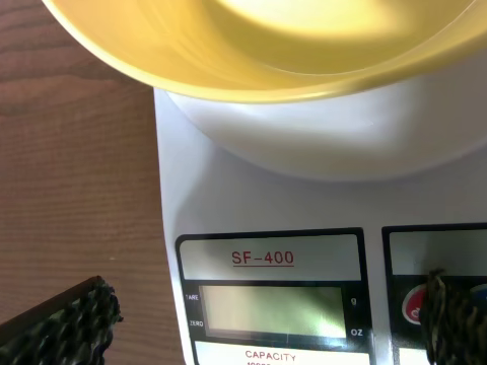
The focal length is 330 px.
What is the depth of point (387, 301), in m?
0.101
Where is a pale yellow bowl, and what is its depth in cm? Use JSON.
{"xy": [242, 51], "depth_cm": 9.6}
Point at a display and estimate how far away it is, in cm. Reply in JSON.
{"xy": [245, 309], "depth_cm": 11.7}
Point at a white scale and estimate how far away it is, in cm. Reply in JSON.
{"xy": [301, 254], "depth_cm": 10.8}
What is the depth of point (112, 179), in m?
0.160
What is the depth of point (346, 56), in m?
0.093
